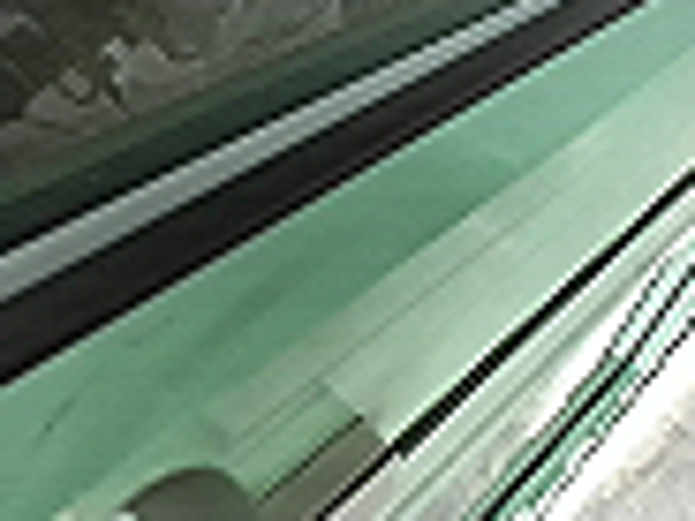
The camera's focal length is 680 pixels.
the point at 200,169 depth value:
141 millimeters.
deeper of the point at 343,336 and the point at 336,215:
The point at 343,336.
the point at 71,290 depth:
125 millimeters.
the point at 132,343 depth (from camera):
130 millimeters.
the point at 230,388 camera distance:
159 millimeters.
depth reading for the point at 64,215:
130 millimeters.
